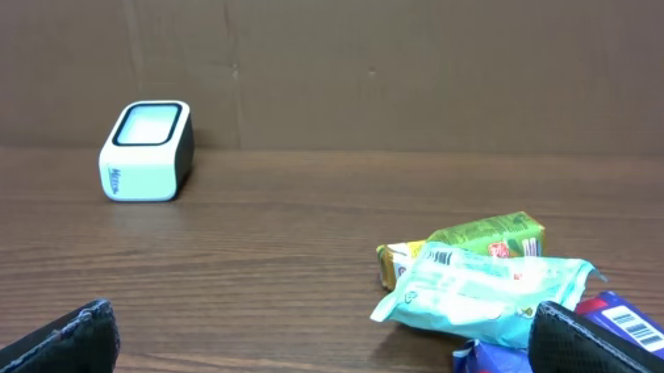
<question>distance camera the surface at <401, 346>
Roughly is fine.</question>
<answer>Approx. 32cm</answer>
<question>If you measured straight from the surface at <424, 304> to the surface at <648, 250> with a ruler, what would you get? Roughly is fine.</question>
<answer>Approx. 28cm</answer>
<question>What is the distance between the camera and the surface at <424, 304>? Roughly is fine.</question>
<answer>Approx. 28cm</answer>
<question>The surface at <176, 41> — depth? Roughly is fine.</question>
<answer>Approx. 58cm</answer>
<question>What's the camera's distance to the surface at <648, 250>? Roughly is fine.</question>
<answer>Approx. 42cm</answer>
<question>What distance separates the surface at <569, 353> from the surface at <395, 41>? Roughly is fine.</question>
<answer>Approx. 53cm</answer>
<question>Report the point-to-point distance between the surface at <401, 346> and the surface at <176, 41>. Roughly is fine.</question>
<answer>Approx. 49cm</answer>
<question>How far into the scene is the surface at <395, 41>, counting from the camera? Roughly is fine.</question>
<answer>Approx. 56cm</answer>
